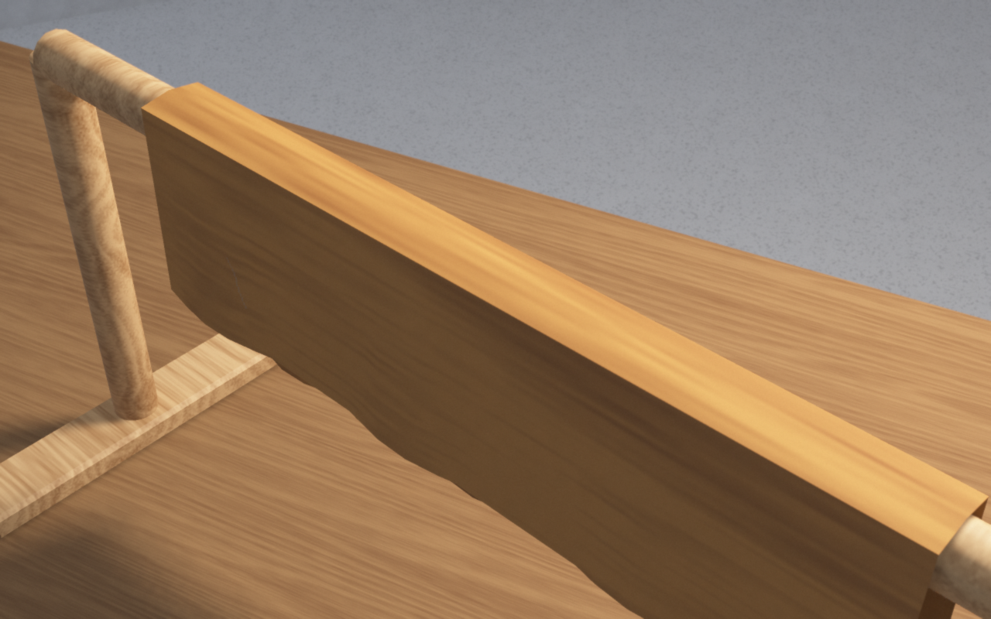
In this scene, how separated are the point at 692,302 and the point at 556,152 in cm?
164.1

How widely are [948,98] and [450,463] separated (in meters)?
2.235

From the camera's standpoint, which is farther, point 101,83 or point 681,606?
point 101,83

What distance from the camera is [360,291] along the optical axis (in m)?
0.401

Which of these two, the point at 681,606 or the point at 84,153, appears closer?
the point at 681,606

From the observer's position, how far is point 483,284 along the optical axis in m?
0.367

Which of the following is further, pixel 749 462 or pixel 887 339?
pixel 887 339

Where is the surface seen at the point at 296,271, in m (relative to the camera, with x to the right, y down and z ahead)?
(-0.062, -0.012, 0.422)

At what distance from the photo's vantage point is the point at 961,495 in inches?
11.98

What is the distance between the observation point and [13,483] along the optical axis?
22.23 inches

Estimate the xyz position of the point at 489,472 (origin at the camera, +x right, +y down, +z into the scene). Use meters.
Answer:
(-0.002, 0.048, 0.396)

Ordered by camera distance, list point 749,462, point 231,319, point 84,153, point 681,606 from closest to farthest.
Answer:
point 749,462 → point 681,606 → point 231,319 → point 84,153

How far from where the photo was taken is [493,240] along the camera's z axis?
0.384 m

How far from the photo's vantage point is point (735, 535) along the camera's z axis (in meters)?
0.333

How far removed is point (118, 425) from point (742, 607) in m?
0.340

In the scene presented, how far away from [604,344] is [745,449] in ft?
0.158

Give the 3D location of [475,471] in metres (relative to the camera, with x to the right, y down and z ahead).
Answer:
(-0.006, 0.048, 0.401)

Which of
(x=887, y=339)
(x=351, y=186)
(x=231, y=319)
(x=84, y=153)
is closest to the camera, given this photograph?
(x=351, y=186)

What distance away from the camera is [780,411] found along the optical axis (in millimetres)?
326

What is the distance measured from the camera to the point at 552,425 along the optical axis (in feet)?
1.198

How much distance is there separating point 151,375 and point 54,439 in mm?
49

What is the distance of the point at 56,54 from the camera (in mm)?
480

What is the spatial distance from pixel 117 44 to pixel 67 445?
218.4cm
